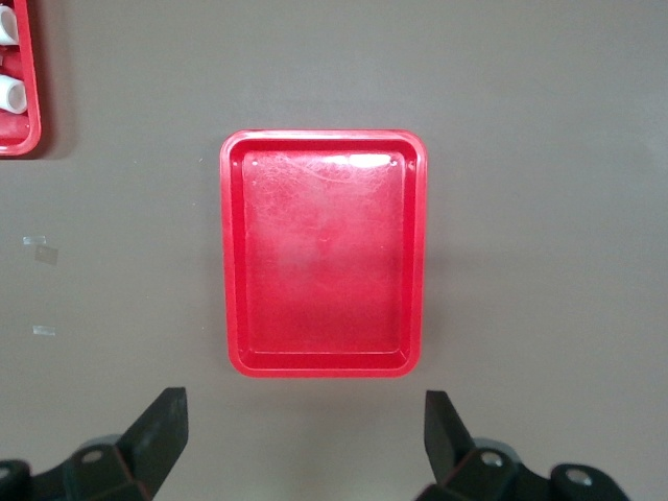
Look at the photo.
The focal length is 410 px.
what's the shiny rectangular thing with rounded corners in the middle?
A shallow red tray
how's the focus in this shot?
Sharp enough, no obvious blur
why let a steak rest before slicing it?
Resting helps it hold on to more of its juices when cut.
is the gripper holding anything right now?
No, there's nothing between the fingers.
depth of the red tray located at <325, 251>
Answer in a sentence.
The scene depth at the red tray located at <325, 251> is 0.559 metres.
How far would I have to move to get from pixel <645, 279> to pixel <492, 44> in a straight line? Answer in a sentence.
Measured point to point, pixel <645, 279> and pixel <492, 44> are 0.390 metres apart.
